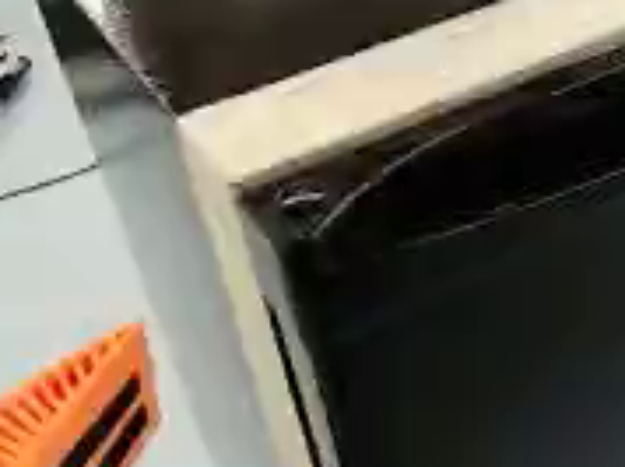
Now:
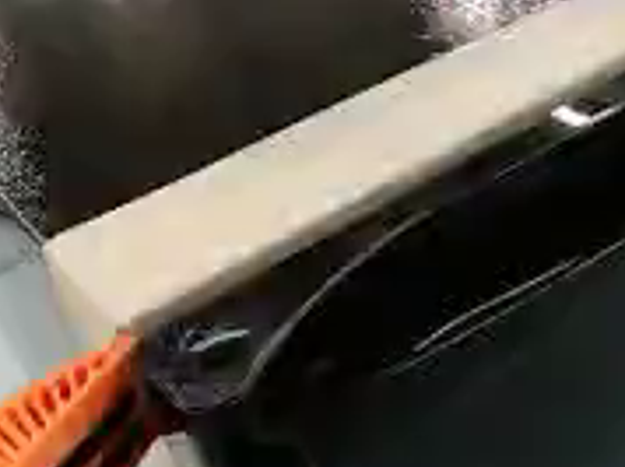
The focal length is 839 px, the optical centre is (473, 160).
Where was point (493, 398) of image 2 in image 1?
[516, 275]
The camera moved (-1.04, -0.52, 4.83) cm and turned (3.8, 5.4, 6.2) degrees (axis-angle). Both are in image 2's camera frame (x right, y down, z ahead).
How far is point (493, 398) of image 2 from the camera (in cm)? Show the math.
Same point in image 1: (516, 275)
Lens distortion: small
Without the rotation = (516, 275) rotated by (-3.8, -5.4, -6.2) degrees = (452, 331)
Shift in y = 331 − 398 = -67 px
Pixels from centre = 331 − 160 = 171 px
Depth = (focal length × move down − pixels from centre × move ahead) ÷ shift = (839 × (-0.52) − 171 × 4.83) ÷ (-67) = (-436.28 − 825.93) ÷ (-67) = -1262.21 ÷ (-67) = 18.8 cm
